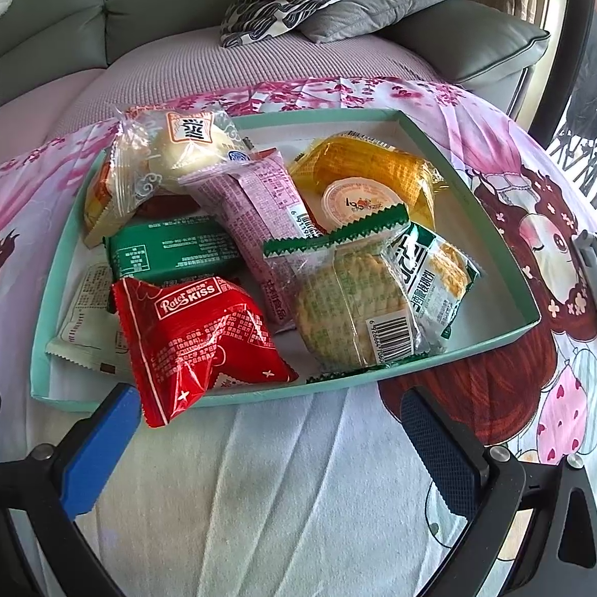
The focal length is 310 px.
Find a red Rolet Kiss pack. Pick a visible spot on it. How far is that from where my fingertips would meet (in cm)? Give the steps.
Where the fingertips would meet: at (270, 380), depth ~ 12.9 cm
Red Rolet Kiss pack: at (196, 337), depth ~ 12.0 cm
Forward = object depth - fingertip depth = 12.0 - 12.9 = -0.9 cm
Right of the fingertips ~ -2.9 cm
Down from the fingertips ~ -2.0 cm
Total distance = sqrt(forward**2 + right**2 + down**2) = sqrt((-0.9)**2 + (-2.9)**2 + (-2.0)**2) = 3.6 cm
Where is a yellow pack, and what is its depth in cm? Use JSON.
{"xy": [370, 170], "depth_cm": 18.2}
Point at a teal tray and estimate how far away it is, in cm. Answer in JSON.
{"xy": [486, 236], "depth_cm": 17.4}
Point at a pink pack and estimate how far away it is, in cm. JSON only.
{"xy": [257, 210], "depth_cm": 15.0}
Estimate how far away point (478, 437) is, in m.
0.127
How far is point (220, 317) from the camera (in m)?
0.125
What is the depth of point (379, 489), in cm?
12.2
